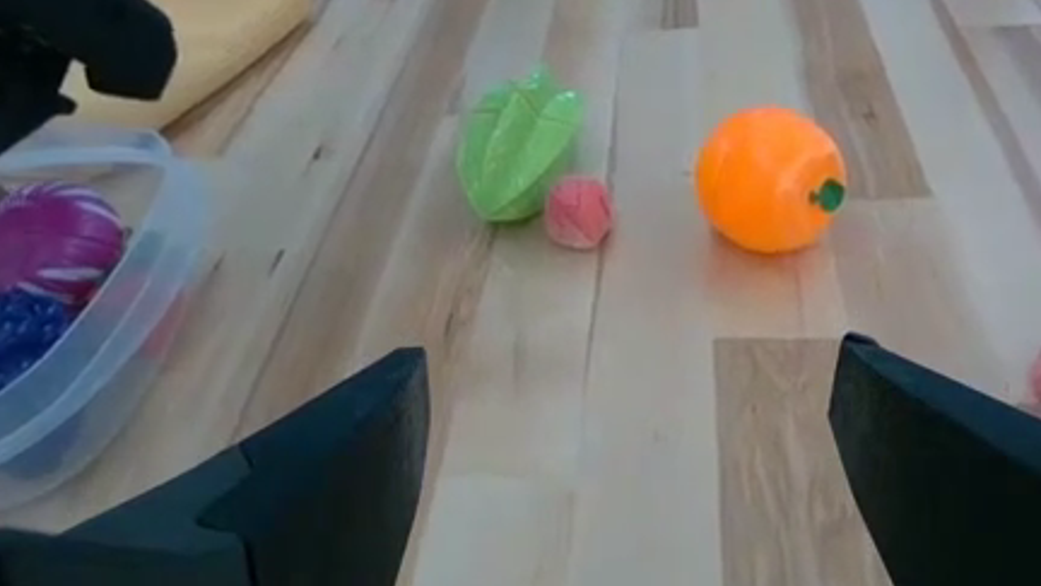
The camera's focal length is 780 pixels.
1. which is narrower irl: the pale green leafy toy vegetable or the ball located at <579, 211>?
ball
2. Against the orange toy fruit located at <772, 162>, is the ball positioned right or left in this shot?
left
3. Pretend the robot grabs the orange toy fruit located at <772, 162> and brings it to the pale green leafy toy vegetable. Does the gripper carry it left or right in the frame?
left
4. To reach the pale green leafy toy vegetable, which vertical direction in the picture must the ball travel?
up
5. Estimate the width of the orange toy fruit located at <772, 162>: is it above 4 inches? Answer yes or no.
No.
